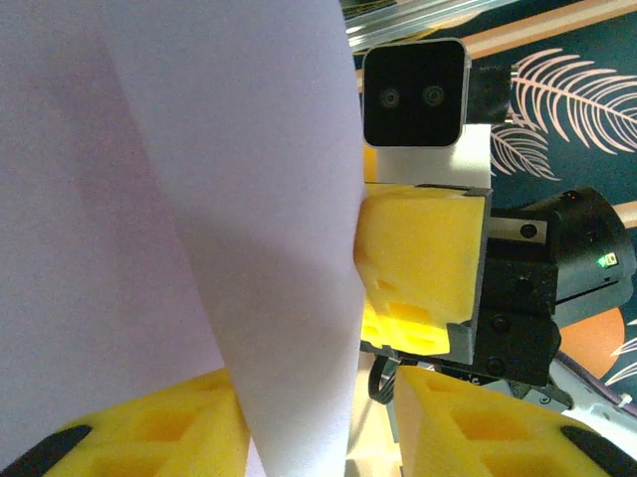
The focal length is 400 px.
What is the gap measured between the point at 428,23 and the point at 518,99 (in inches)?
8.34

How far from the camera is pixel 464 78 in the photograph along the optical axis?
0.506 ft

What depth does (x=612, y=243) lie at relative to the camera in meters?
0.197

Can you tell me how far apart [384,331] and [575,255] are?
0.139 meters

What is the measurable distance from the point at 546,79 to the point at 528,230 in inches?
25.95

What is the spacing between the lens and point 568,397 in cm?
25.2

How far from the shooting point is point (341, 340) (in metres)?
0.089

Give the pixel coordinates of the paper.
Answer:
(249,199)

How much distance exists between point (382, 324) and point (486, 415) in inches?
1.84

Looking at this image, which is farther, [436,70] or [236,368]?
[436,70]

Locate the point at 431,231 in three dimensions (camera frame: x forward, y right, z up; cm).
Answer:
(9.4, 2.7, 0.2)

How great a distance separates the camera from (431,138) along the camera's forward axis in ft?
0.540

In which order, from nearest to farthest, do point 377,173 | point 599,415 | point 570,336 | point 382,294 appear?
point 382,294 → point 377,173 → point 599,415 → point 570,336

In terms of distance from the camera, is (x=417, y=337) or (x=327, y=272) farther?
(x=417, y=337)

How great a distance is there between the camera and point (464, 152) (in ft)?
0.541

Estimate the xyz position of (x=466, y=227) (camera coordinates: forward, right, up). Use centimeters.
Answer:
(9.6, 3.7, 0.3)

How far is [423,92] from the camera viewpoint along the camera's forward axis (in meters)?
0.161

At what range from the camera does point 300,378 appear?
0.084 metres
